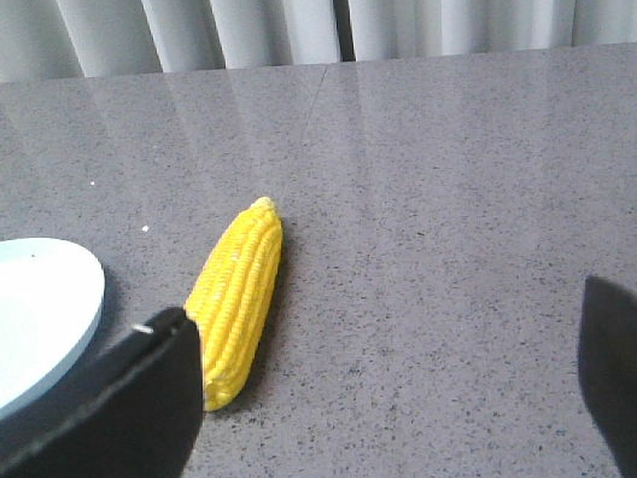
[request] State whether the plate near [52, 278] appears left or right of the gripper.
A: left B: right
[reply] A
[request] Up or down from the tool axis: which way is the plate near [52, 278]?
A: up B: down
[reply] B
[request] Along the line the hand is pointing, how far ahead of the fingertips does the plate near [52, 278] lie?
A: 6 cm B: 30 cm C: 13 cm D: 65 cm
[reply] B
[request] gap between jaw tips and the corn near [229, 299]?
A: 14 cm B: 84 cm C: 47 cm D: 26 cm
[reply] D
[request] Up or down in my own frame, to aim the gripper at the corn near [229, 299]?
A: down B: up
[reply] A
